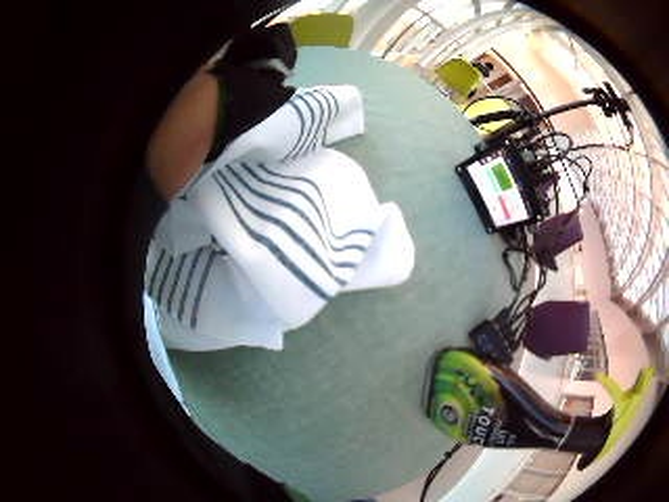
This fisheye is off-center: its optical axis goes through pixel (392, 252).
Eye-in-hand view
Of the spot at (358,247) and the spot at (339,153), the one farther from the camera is the spot at (339,153).
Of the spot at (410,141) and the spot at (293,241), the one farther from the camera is the spot at (410,141).
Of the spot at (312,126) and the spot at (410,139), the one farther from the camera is the spot at (410,139).
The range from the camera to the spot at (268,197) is 7.3 centimetres.
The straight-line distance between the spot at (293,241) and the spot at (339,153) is 11.3 centimetres.
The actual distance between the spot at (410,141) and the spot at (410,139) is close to 0.5 centimetres.
